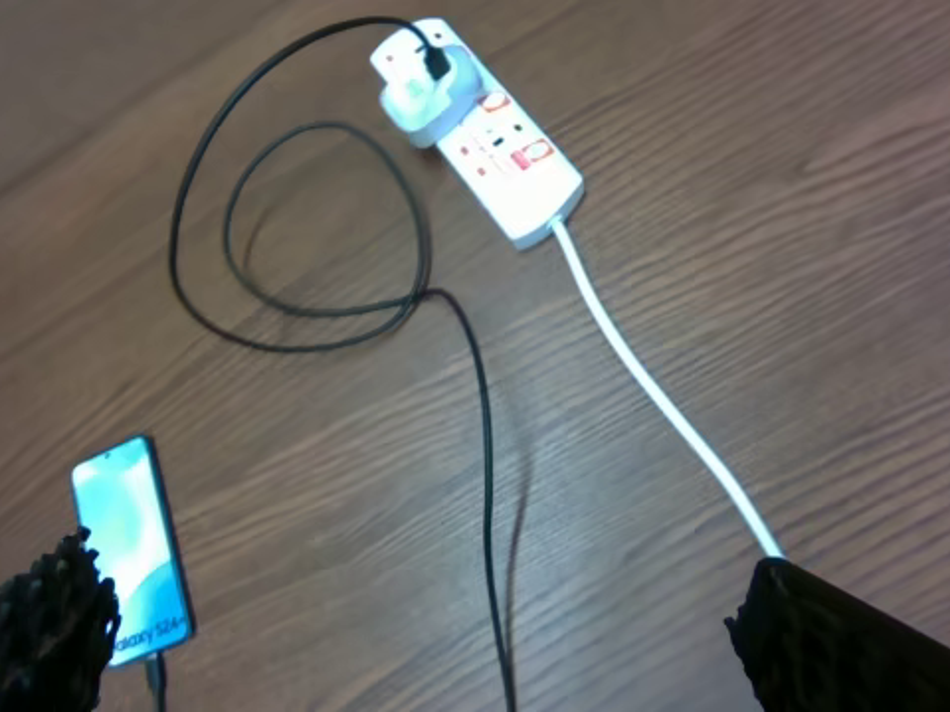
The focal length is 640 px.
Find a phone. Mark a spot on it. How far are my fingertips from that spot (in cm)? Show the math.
Where the fingertips would meet: pixel (434, 589), depth ≈ 9.5 cm
Phone: pixel (117, 491), depth ≈ 49.6 cm
Ahead = object depth - fingertip depth = 49.6 - 9.5 = 40.1 cm
Right of the fingertips ≈ -24.6 cm
Down from the fingertips ≈ 7.2 cm
Total distance = √(ahead² + right² + down²) = √(40.1² + (-24.6)² + 7.2²) = 47.6 cm
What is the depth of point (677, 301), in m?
0.422
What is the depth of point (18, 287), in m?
0.584
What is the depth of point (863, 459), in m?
0.374
